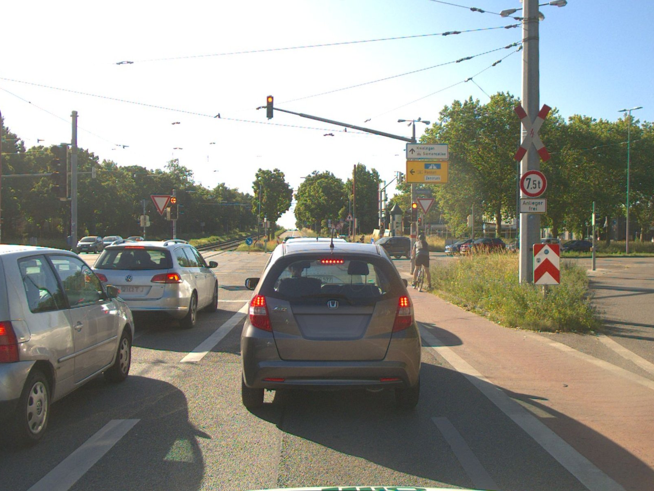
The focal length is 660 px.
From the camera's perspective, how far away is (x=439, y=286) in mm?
20128

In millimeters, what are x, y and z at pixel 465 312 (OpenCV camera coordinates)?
(3104, 1438, 14726)

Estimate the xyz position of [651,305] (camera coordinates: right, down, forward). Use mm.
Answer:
(8389, 1464, 16928)

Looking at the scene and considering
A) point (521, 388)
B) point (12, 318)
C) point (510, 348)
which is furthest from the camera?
point (510, 348)

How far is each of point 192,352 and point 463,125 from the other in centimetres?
6860

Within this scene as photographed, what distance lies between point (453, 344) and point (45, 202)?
75.4m

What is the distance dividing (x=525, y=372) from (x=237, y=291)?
13.3 m

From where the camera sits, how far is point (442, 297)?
18184 millimetres

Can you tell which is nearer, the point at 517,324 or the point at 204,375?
the point at 204,375

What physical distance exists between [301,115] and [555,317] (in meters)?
17.4

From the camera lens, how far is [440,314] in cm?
1433

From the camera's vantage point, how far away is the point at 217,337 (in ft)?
34.2

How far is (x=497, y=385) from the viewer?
7.24 m

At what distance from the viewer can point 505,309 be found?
13174mm

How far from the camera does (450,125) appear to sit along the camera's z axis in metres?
75.7

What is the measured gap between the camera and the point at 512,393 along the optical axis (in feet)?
22.5

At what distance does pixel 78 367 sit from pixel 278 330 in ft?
5.75

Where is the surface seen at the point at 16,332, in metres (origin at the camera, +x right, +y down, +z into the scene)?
(-2.22, 0.59, 4.78)

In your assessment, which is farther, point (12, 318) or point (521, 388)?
point (521, 388)

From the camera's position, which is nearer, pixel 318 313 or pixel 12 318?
pixel 12 318

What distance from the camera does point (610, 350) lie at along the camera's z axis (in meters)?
9.80

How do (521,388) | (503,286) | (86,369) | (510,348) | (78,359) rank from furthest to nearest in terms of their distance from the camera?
(503,286), (510,348), (521,388), (86,369), (78,359)

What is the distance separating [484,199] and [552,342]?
65.7 m
